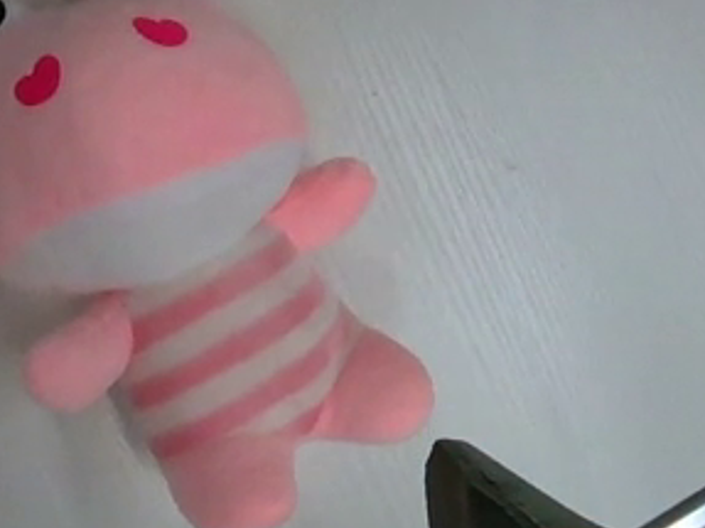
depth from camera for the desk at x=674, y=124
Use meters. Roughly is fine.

0.43 m.

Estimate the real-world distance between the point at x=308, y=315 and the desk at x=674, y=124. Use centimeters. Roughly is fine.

20 cm.

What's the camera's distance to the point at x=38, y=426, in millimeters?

342 mm.

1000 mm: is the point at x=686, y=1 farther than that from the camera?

Nope.

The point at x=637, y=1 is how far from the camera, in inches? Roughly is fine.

17 in.

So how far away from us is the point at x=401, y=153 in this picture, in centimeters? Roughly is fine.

39 cm.

